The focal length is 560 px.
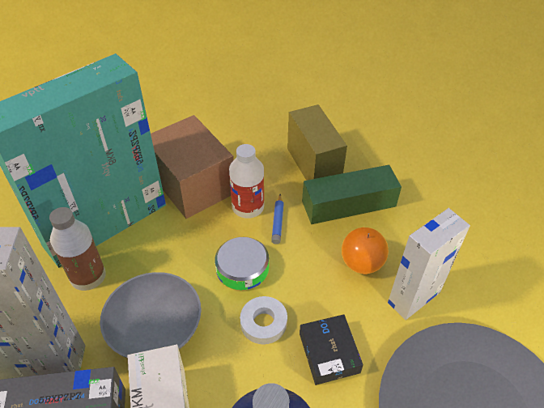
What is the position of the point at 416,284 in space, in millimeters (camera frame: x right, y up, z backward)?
(204, -114, -776)

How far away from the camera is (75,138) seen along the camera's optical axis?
0.777 m

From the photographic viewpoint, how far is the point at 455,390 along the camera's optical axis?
2.538 feet

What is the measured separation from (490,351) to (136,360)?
0.501 meters

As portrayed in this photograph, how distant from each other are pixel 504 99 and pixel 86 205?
88.9 cm

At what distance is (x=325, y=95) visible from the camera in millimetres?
1198

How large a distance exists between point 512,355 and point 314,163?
17.24 inches

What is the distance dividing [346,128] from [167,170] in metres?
0.393

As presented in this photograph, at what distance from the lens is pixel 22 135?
2.363ft

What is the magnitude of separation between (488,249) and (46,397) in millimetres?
705

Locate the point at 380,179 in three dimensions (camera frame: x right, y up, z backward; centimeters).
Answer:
(19.0, 4.3, -96.5)

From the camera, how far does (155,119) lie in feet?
3.745

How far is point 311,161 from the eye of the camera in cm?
98.0

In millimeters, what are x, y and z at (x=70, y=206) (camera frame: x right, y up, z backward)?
(-297, -3, -846)

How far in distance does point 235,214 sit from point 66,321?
13.40 inches

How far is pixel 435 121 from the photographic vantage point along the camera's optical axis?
114.7cm

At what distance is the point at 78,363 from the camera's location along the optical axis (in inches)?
31.15

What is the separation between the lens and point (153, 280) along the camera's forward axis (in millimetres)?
861
